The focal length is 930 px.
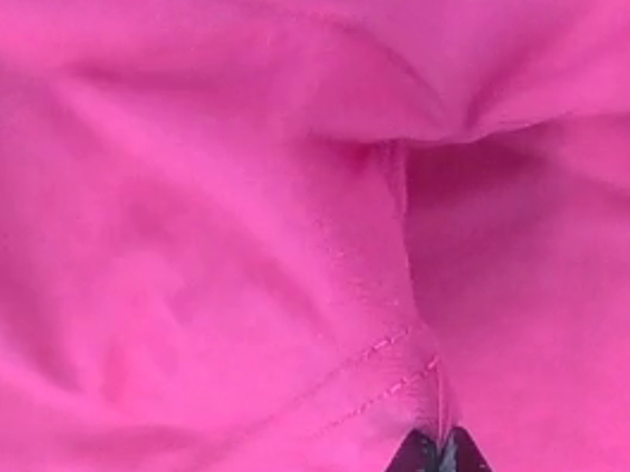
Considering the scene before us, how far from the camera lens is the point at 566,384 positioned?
20.5 centimetres

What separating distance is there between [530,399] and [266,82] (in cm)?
9.2

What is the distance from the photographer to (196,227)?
0.20m

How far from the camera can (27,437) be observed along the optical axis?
0.23 metres

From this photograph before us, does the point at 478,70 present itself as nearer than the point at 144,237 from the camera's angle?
Yes

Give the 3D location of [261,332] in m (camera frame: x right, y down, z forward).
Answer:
(-0.011, 0.021, 0.203)

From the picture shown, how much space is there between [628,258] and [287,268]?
0.07 meters

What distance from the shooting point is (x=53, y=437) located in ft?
0.74

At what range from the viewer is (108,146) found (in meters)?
0.21

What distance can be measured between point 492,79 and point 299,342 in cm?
6.8

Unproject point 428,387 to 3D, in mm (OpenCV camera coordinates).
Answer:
(24, 32, 191)

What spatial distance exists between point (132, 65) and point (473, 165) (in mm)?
74

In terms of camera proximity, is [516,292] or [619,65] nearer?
[619,65]

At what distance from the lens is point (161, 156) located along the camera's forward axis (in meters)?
0.20

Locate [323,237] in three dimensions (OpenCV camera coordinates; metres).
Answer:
(0.002, 0.000, 0.192)

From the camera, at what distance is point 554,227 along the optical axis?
0.650ft

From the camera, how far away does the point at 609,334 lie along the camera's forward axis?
0.657ft

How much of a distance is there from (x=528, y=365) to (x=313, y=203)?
0.06 m

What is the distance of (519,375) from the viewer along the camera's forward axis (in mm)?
208

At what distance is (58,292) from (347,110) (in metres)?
0.08
